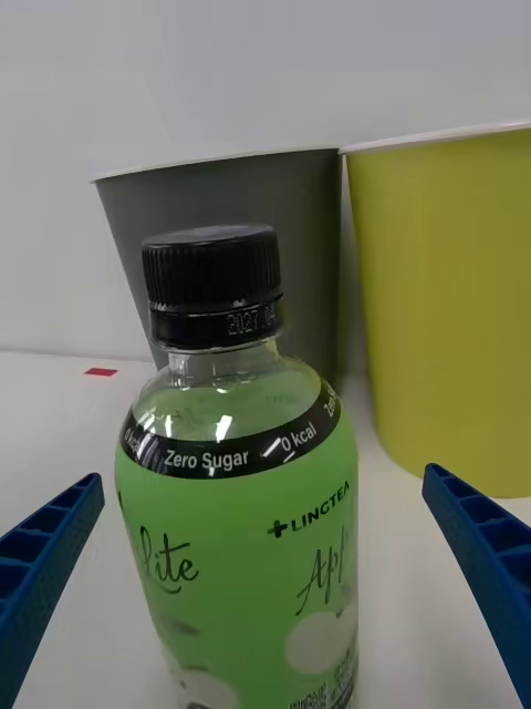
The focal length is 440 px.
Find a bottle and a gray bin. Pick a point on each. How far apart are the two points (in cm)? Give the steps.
Bottle: pixel (238, 493), depth ~ 8.7 cm
Gray bin: pixel (303, 201), depth ~ 28.1 cm
Gap across the image ~ 13.2 cm
Depth gap = 28.1 - 8.7 = 19.4 cm
Total distance = sqrt(gap across the image**2 + depth gap**2) = sqrt(13.2**2 + 19.4**2) = 23.5 cm
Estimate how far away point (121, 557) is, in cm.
27.8
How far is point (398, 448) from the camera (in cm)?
33.1
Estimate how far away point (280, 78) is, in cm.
40.0
